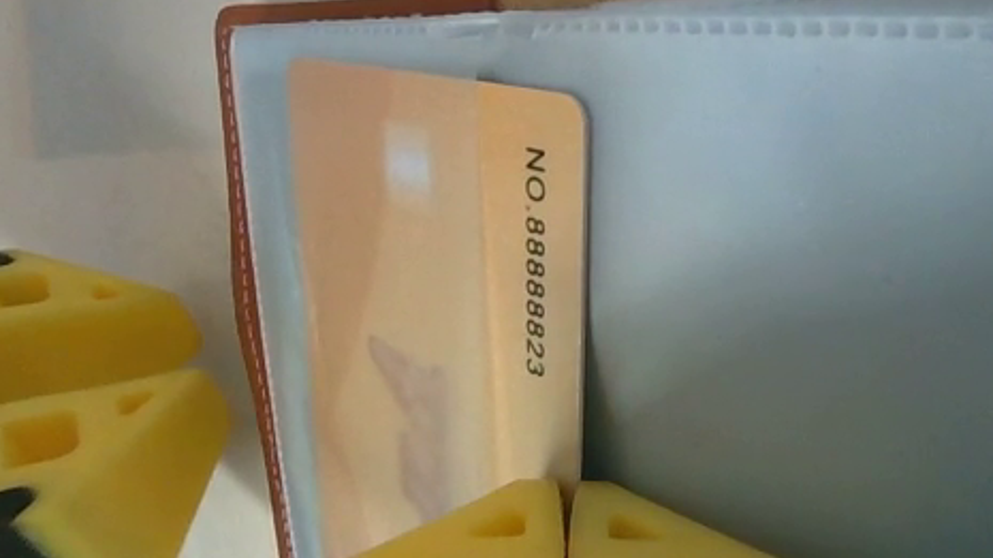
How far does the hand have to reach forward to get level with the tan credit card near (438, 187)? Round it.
2 cm

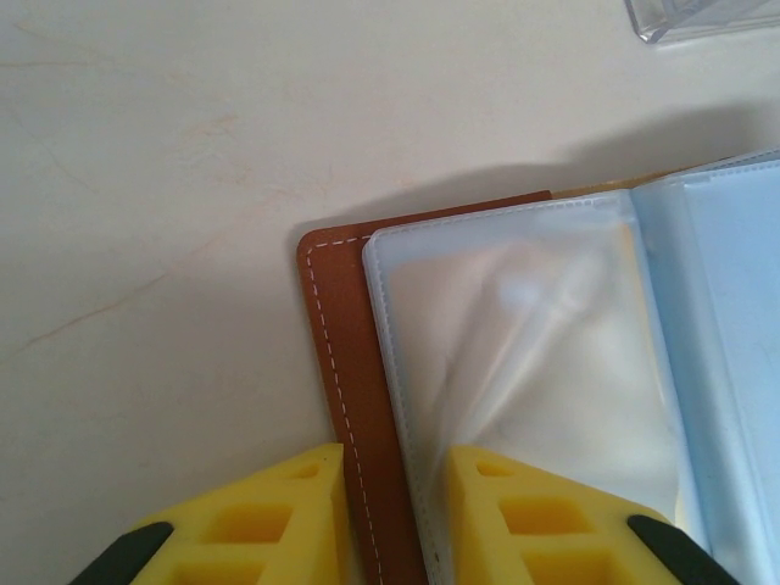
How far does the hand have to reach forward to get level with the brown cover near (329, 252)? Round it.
2 cm

